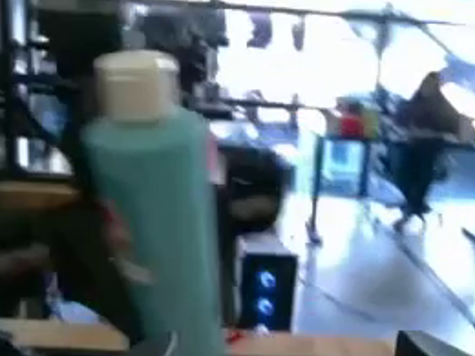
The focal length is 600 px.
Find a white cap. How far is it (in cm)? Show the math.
Position in the image: (134, 72)
Opposite edges: (137, 52), (137, 121)
Span in the image = 121 - 52 = 69 px
Physical span: about 3.4 cm
Depth = focal length * physical span / span in the image = 600 * 3.4 / 69 = 29.6 cm
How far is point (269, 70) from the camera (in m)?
4.229
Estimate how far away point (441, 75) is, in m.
4.185
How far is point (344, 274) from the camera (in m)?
3.752
